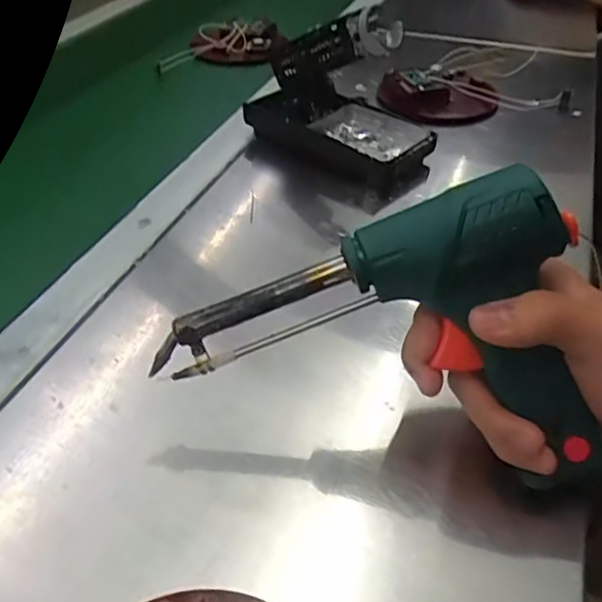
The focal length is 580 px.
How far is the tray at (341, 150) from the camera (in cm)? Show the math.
Endpoints: (243, 104), (419, 173)
True span ≈ 17.0 cm
Apparent span = √((419 - 243)² + (173 - 104)²) = 189 px
Distance = focal length · true span / apparent span = 580 · 17.0 / 189 = 52.2 cm
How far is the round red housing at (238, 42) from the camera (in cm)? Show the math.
Endpoints: (189, 43), (288, 41)
True span ≈ 12.2 cm
Apparent span = √((288 - 189)² + (43 - 41)²) = 99 px
Distance = focal length · true span / apparent span = 580 · 12.2 / 99 = 71.5 cm
